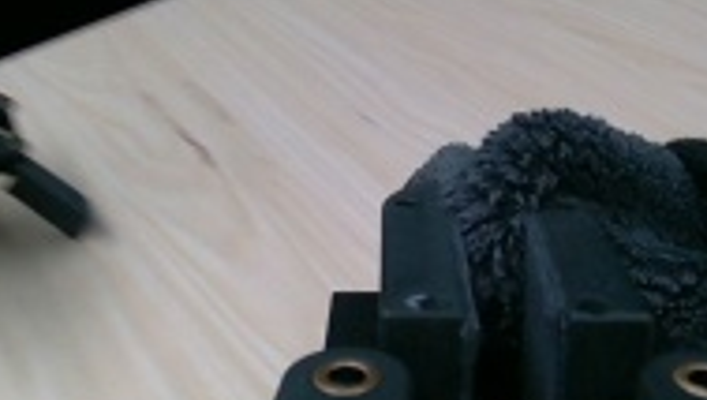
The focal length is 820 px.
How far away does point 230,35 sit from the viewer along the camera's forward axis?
1.732 feet

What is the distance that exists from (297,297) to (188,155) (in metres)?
0.125

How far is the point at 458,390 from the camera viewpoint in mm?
78

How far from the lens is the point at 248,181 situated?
16.02 inches

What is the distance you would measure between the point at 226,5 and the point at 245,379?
0.320 meters

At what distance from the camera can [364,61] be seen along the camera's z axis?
479 millimetres

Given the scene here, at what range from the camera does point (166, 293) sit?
35.6 centimetres

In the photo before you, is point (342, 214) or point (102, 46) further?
point (102, 46)

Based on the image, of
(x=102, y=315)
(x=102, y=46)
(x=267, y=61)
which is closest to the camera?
(x=102, y=315)

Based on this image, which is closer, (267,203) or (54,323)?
(54,323)

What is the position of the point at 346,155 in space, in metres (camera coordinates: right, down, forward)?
(-0.003, -0.023, 0.412)

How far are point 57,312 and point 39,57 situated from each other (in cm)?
24.2

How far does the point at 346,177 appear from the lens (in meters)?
0.400

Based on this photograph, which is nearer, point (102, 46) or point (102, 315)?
point (102, 315)

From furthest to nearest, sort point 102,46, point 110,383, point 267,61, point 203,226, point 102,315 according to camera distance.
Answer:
point 102,46, point 267,61, point 203,226, point 102,315, point 110,383

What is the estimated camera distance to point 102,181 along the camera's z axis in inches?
16.70

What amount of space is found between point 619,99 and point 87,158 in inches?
11.13

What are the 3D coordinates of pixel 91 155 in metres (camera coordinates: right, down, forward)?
(-0.140, -0.024, 0.445)

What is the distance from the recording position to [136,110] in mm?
472

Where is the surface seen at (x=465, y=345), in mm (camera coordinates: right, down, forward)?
(11, 14, 77)

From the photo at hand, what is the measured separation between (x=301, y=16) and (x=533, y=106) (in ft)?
0.600

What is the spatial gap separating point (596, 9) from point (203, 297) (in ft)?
0.985

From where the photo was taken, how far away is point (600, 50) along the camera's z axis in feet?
1.491
